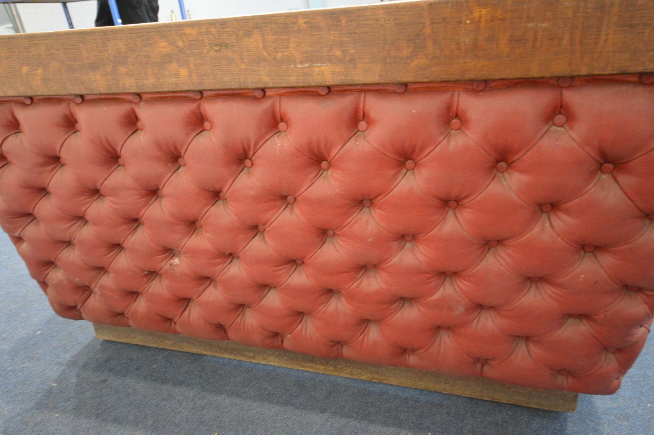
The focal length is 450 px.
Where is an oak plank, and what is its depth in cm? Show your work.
Position in the image: (348, 369)
Edge pixels: (94, 326), (574, 401)
Size in the image = sqrt((574 - 94)^2 + (401 - 326)^2) = 486 px
Actual size: about 135.0 cm
Distance from the camera = focal length * actual size / size in the image = 450 * 135.0 / 486 = 125.0 cm
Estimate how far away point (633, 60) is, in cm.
73.9
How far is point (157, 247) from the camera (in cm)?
113.6
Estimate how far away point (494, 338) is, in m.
1.02
